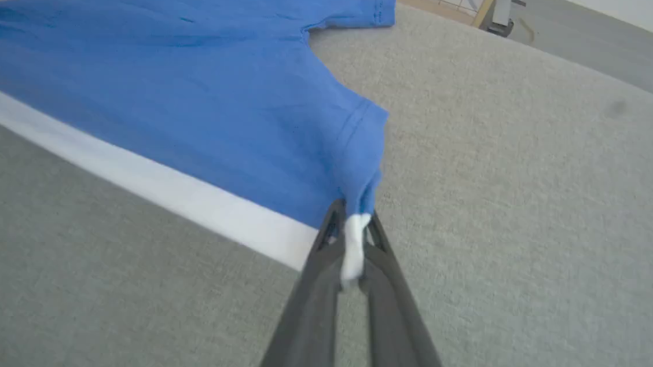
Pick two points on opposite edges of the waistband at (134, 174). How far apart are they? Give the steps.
Real size ≈ 2.4 cm
Edges: (128, 190), (143, 157)
Apparent size = √((143 − 128)² + (190 − 157)²) = 36 px
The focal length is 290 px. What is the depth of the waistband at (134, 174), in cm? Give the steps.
Depth = focal length × real size ÷ apparent size = 290 × 2.4 ÷ 36 = 19.3 cm
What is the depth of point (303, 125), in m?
0.19
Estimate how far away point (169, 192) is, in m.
0.18
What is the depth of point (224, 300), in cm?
16.6
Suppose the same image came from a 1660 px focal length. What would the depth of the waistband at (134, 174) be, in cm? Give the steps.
Depth = focal length × real size ÷ apparent size = 1660 × 2.4 ÷ 36 = 110.7 cm
